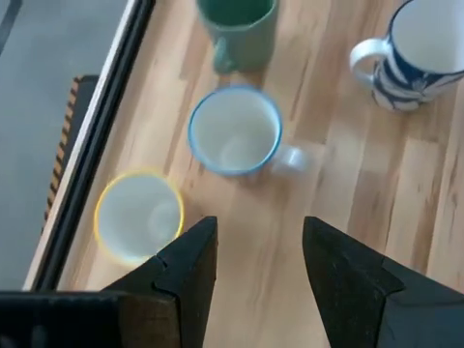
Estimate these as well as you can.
> Along the approach vector, what's the offset from the TCP to the cream mug near [138, 217]? (Unit: mm)
Approximately 171 mm.
> Is the gripper currently to the right of the cream mug near [138, 217], so that it must move left? Reply YES or NO.
YES
